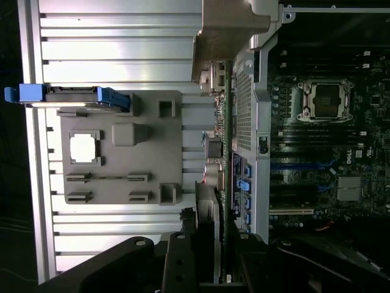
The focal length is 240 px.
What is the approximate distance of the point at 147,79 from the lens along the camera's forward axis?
1.417 ft

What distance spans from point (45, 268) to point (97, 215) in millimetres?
153

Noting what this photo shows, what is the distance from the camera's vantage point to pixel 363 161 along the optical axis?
0.435 metres

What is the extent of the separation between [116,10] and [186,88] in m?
0.184

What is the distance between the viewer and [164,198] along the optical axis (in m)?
0.422

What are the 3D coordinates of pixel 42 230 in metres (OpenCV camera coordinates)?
(-0.291, 0.155, 0.455)

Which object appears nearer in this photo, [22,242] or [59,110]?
[59,110]

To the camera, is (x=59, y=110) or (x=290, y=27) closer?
(x=290, y=27)

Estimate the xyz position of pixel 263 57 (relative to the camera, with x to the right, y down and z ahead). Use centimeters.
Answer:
(8.2, -10.9, 28.4)

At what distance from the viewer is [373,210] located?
44.5 centimetres

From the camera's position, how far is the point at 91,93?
0.282 meters

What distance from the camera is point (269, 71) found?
1.363 feet

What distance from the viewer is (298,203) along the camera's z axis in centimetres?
43.9

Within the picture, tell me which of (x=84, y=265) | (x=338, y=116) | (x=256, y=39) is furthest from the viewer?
(x=338, y=116)

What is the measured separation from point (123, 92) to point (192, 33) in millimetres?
163

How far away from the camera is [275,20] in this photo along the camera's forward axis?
26.5cm

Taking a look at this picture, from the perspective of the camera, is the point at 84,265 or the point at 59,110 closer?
the point at 84,265

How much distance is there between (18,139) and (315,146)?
1412 millimetres

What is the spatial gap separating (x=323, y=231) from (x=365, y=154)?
16.2 cm

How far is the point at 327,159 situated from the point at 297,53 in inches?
7.66

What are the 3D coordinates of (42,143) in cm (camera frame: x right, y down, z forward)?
(-28.1, -1.2, 44.0)

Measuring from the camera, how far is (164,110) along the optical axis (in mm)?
404

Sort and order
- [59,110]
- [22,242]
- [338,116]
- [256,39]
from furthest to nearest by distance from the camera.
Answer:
[22,242] → [338,116] → [59,110] → [256,39]
